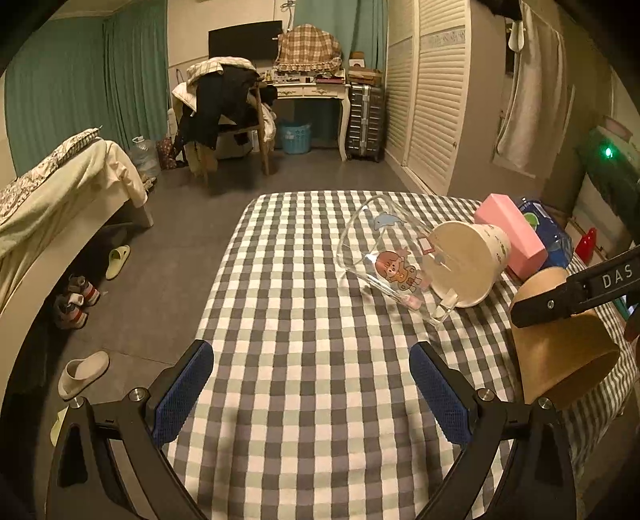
Work out how far point (265,335) is from point (414,370). (in m) -> 0.106 meters
How far from the camera would you say point (360,97) is (m)? -> 1.603 meters
Verify: point (223,80) has smaller depth from the camera than point (376,332). Yes or no? -> no
From the camera's point of view, is point (265,335) more than 0.09 meters away? Yes or no? -> yes
Say which is nearer to the lens: point (295,342) or point (170,257). -> point (295,342)
Judging from the image, how far is point (360,97) from point (295,342) (m)? -> 2.113 meters
Depth to point (414,370), please. (in m) -> 0.105 meters
